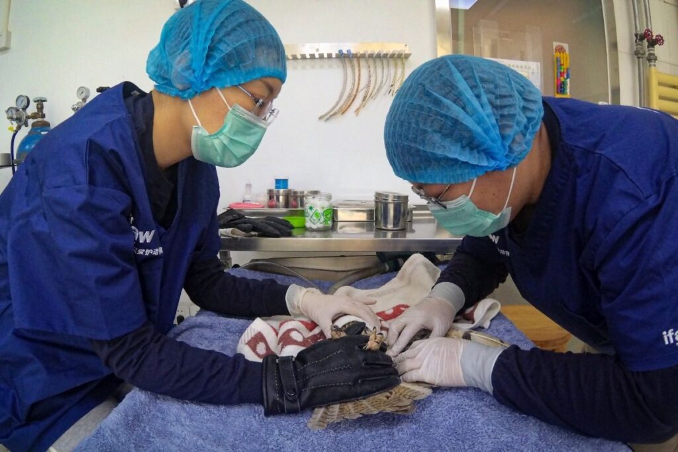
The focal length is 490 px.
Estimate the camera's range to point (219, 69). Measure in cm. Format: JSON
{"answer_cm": 85.6}
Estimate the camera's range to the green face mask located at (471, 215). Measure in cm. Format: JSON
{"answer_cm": 79.0}
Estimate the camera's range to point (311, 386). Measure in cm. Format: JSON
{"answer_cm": 72.9}
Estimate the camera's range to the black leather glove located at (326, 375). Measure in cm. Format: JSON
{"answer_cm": 73.7}
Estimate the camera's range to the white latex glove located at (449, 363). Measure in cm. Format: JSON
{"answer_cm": 78.2}
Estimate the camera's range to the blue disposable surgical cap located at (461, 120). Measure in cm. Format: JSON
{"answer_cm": 70.3}
